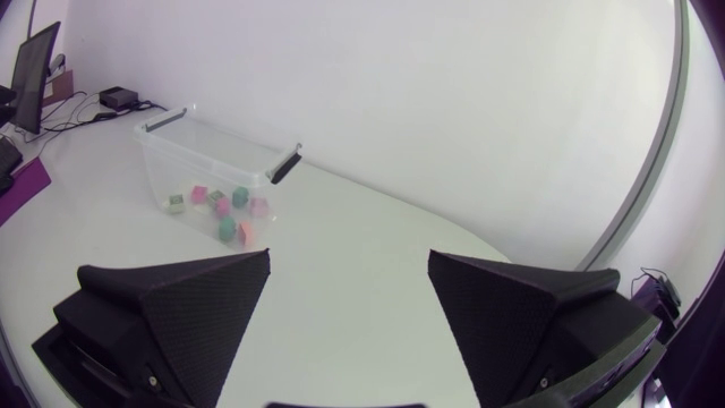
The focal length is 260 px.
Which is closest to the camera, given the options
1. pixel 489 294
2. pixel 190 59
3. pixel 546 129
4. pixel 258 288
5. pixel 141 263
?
pixel 489 294

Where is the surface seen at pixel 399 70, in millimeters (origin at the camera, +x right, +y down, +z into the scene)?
(116, -296, 579)

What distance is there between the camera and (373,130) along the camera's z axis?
66.7cm

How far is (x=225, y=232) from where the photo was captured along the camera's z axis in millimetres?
408

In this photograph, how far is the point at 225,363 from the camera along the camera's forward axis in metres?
0.063

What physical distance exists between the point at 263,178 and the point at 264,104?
477 mm

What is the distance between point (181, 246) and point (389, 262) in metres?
0.398

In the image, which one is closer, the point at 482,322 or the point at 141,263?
the point at 482,322

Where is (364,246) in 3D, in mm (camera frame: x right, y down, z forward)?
(25, 115, 525)

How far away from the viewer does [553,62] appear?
44.7 centimetres

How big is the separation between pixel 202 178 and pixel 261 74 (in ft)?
1.515

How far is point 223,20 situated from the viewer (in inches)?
23.71

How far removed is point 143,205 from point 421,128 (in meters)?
0.681

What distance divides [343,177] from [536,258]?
718 millimetres

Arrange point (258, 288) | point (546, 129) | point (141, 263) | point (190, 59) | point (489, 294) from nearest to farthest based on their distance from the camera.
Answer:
point (489, 294), point (258, 288), point (141, 263), point (546, 129), point (190, 59)

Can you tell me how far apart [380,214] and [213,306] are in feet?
1.929

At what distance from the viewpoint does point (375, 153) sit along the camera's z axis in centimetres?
69.4

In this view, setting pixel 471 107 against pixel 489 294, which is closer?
pixel 489 294

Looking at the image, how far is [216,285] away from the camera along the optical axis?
2.48 inches

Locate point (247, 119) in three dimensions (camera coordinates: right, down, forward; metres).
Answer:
(-0.329, -0.225, 0.743)

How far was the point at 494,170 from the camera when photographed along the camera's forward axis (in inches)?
24.64

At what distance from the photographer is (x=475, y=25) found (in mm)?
473
